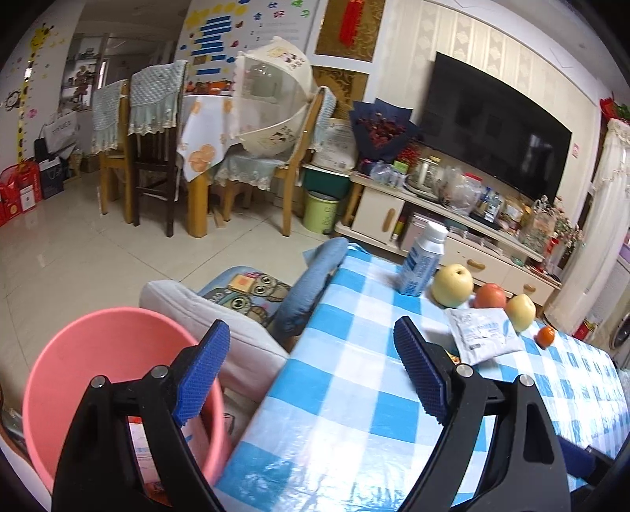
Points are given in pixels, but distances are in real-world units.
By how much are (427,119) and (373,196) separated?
2.183 feet

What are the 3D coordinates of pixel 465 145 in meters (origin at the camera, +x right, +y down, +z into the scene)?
(1.002, -0.727, 1.217)

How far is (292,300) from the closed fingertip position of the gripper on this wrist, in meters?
0.239

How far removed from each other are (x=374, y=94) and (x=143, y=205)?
1.799 metres

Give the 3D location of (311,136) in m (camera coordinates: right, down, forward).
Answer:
(0.002, -0.647, 1.183)

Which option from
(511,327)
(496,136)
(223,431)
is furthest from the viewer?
(496,136)

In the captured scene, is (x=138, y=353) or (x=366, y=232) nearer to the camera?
(x=138, y=353)

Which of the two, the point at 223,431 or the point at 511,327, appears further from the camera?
the point at 511,327

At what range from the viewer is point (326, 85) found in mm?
1362

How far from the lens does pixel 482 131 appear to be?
44.17 inches

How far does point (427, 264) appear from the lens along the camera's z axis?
373 mm

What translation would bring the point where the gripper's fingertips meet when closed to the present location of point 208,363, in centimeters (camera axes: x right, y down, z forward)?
(-4.1, 0.8, -4.6)

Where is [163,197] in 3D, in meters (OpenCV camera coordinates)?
(-0.838, -0.336, 1.158)

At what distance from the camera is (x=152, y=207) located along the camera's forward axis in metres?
1.438

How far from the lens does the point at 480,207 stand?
1.320 m

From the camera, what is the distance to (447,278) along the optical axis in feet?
1.269

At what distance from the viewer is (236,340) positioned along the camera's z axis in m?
0.258

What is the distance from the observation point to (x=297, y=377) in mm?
235

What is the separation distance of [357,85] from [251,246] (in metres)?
1.263

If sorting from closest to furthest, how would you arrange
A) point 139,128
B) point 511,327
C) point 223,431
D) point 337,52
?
point 223,431
point 511,327
point 139,128
point 337,52

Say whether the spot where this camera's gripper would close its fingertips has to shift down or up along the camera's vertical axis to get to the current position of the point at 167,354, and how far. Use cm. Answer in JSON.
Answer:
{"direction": "down", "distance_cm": 6.0}

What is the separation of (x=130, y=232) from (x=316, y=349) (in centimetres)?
141.2

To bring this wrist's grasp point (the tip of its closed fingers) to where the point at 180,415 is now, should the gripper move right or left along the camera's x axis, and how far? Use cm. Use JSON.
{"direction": "left", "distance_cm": 4.0}

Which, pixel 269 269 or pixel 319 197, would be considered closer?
pixel 269 269

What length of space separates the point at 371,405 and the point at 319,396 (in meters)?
0.058

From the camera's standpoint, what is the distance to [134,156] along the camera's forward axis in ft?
3.343

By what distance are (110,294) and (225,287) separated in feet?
2.146
